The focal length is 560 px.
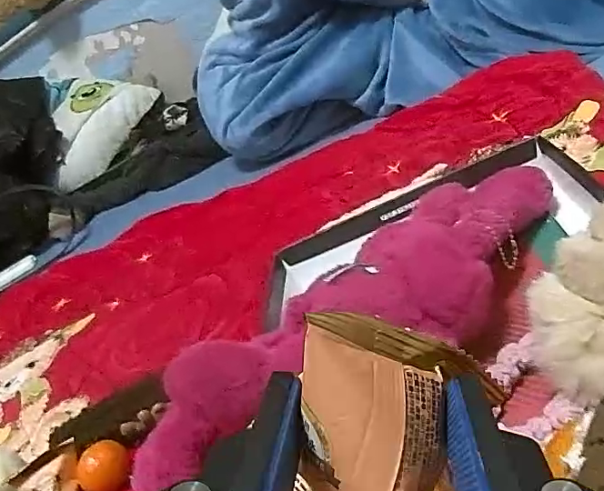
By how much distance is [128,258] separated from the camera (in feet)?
2.340

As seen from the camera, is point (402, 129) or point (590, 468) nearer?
point (590, 468)

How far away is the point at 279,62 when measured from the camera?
80.8cm

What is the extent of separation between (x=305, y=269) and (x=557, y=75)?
354 mm

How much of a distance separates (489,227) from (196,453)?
0.191 meters

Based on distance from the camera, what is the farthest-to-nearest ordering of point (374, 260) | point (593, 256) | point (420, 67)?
point (420, 67), point (374, 260), point (593, 256)

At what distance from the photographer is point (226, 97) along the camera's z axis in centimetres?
82.4

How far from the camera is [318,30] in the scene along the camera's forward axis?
807 mm

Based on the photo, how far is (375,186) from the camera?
53.7 centimetres

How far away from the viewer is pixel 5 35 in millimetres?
1331

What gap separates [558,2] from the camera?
25.88 inches

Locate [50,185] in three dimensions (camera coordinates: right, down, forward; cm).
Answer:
(-58.8, -13.8, 120.7)

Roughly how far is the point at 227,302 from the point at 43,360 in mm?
250

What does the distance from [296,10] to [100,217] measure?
565 mm

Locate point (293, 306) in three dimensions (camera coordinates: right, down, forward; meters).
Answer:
(-0.004, 0.029, 0.269)

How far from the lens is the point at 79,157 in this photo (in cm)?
121.2

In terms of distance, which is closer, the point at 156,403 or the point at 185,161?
the point at 156,403

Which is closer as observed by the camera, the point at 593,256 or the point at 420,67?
the point at 593,256

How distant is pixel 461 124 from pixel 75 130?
967 millimetres

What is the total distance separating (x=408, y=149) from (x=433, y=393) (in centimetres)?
48.8

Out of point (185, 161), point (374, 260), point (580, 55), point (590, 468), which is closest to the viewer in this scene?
point (590, 468)

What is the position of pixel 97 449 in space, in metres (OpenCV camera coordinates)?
(-0.132, 0.127, 0.322)

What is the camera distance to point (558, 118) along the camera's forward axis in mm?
462
